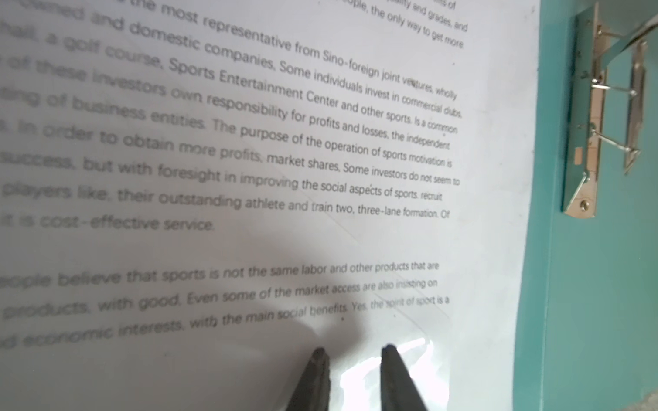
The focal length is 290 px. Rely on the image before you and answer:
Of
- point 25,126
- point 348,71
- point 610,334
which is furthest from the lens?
point 610,334

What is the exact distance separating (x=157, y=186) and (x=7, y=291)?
3.6 centimetres

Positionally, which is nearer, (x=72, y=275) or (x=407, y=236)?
(x=72, y=275)

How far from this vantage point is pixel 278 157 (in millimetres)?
89

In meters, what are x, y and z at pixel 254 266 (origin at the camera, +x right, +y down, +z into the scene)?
(-0.022, 0.017, 0.090)

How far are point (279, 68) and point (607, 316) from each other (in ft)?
0.72

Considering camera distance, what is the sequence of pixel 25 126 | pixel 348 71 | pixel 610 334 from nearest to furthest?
pixel 25 126
pixel 348 71
pixel 610 334

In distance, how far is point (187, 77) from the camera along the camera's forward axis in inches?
3.14

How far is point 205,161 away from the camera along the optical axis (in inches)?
3.26

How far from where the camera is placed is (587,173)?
135 mm

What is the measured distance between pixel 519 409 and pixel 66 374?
0.18 metres

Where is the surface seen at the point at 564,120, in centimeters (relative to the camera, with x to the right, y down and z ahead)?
(11.9, -4.0, 13.7)

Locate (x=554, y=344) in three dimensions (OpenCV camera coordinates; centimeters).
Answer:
(11.8, 6.8, 14.5)

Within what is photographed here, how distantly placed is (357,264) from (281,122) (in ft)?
0.17

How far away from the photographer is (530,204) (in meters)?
0.13

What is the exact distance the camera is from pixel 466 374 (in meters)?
0.12

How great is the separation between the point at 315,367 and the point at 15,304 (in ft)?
0.23

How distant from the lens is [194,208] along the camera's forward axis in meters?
0.08

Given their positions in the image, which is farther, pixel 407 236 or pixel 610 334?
pixel 610 334

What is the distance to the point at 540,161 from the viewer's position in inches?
5.21

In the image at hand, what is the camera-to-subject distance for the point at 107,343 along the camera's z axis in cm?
7.9

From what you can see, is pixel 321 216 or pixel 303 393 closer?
pixel 303 393

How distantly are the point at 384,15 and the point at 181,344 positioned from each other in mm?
114
